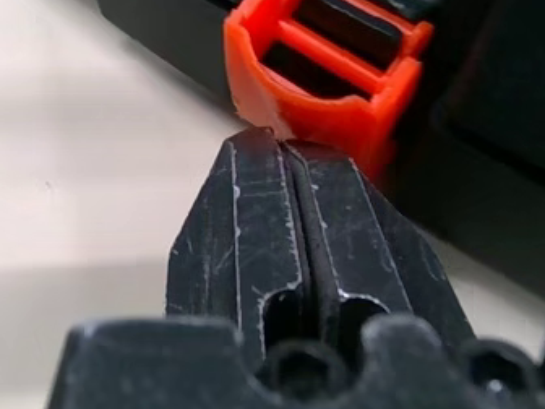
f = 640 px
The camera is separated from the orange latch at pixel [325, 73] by 4 in.
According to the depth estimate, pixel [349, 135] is 4 in from the camera.
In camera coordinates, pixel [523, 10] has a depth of 3 in.
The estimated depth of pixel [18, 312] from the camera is 4 in.
